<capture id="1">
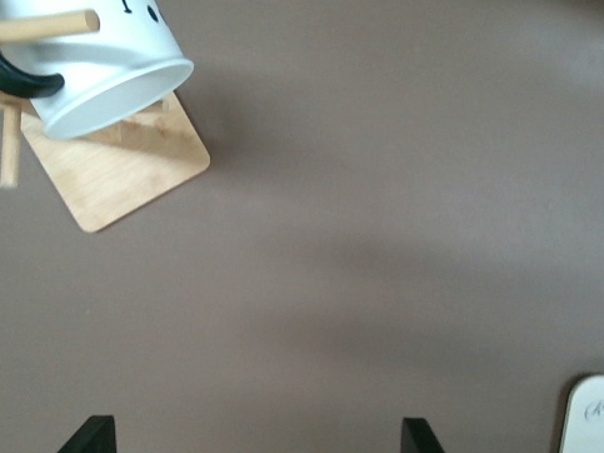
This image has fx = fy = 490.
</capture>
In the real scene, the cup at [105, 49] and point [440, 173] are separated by 16 in, point to point.
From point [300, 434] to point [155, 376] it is 7 in.
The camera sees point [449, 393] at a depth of 22 in.
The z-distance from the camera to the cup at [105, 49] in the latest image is 9 in.
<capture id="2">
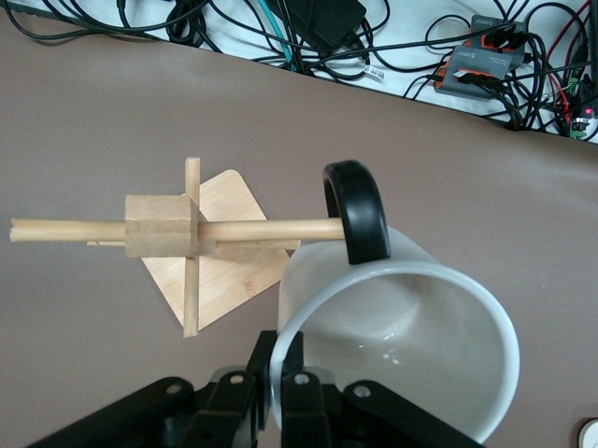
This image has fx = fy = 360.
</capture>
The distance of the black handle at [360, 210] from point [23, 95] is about 20 in.
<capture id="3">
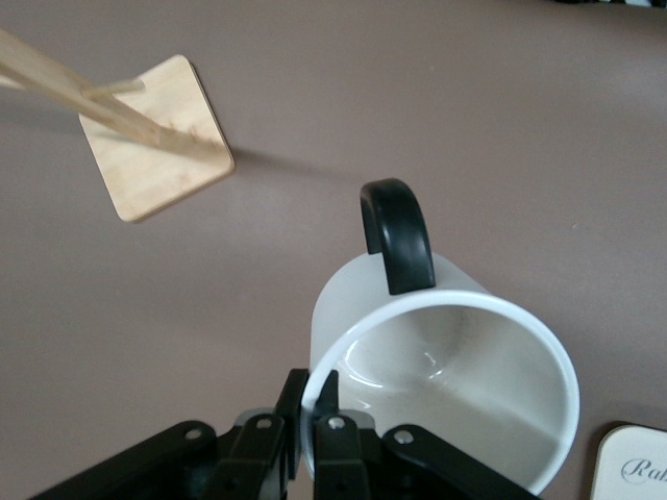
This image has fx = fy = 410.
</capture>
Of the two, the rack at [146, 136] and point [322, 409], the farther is the rack at [146, 136].
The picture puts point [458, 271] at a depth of 6 in.
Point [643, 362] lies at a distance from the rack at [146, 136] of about 24 in.
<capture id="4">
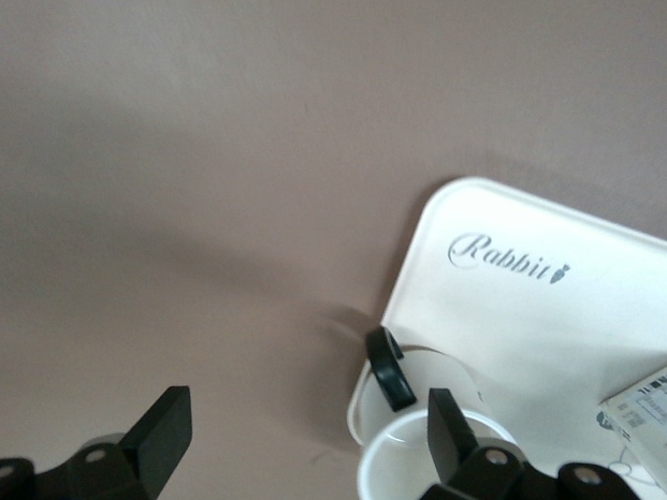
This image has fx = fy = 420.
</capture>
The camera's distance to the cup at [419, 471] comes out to 10 in.
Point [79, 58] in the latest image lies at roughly 11 in from the camera.
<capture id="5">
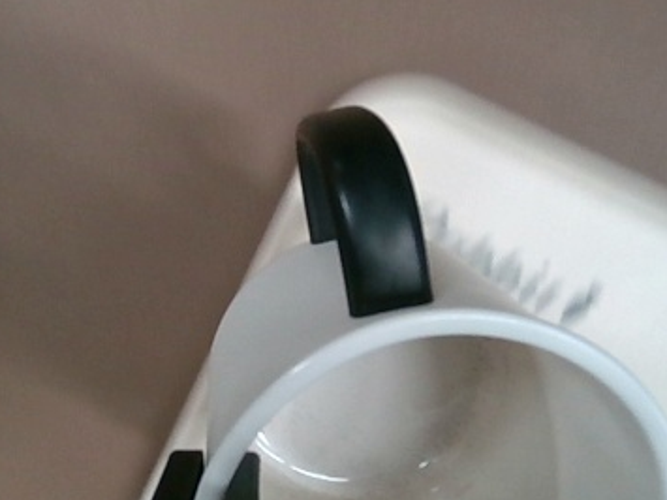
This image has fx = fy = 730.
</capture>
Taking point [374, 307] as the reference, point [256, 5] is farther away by 5 in.
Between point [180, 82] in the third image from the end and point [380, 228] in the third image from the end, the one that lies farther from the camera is point [180, 82] in the third image from the end.
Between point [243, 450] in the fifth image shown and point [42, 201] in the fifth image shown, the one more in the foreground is point [243, 450] in the fifth image shown.
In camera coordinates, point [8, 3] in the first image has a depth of 9 in.
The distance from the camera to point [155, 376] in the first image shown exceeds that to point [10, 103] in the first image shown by 9 in.
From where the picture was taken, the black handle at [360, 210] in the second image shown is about 5 in away.
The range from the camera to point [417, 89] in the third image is 18 in.
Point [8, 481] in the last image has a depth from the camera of 11 in.
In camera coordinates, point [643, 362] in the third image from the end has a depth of 17 in.
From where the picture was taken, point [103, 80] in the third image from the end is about 20 in away.
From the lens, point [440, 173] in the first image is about 22 in away.
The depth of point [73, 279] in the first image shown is 21 in.
